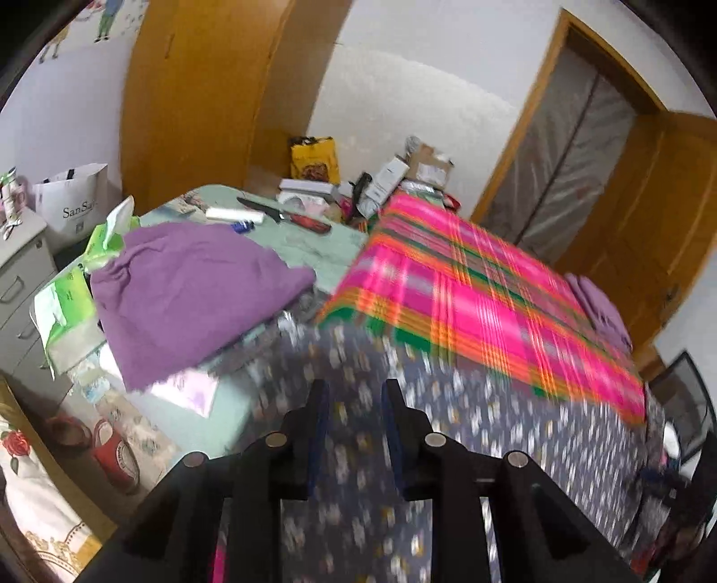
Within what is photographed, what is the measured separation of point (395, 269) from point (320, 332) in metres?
0.16

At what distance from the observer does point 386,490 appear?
129 mm

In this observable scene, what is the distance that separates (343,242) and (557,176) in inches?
62.23

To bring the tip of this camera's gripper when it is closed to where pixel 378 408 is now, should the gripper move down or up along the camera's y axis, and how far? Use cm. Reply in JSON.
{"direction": "down", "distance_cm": 2.3}

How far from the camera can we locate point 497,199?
1.42 m

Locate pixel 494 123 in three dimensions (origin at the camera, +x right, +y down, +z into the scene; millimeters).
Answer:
(658, -895, 944)

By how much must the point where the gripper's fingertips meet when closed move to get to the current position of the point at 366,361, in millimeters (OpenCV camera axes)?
(7, -3, 46)

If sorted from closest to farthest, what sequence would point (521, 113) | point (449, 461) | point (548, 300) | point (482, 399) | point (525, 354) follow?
point (449, 461)
point (482, 399)
point (525, 354)
point (548, 300)
point (521, 113)

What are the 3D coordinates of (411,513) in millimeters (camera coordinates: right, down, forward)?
(32, 114, 123)

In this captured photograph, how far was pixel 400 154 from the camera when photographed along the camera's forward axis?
1168 mm

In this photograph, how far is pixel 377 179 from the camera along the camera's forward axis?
115.5cm

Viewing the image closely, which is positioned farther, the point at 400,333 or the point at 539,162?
the point at 539,162

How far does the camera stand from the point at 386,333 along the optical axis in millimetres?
237

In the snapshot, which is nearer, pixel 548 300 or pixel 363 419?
pixel 363 419

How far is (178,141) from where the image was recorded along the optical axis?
729mm

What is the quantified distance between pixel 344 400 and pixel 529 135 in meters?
1.74

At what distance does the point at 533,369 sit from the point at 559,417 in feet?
0.35

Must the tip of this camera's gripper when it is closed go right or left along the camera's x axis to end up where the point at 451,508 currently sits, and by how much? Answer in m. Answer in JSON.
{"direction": "right", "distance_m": 0.022}

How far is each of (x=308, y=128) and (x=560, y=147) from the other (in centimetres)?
147.7

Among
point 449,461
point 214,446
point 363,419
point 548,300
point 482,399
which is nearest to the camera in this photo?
point 449,461

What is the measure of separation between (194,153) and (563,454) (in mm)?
1218

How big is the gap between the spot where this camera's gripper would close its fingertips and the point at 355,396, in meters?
0.03

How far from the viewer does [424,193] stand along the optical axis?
43.18 inches

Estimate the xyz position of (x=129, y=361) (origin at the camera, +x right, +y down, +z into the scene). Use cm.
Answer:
(-23.8, 5.1, 21.2)

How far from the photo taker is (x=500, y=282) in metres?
0.40

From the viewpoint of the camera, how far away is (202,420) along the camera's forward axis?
23.7 cm

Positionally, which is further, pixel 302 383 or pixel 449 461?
pixel 302 383
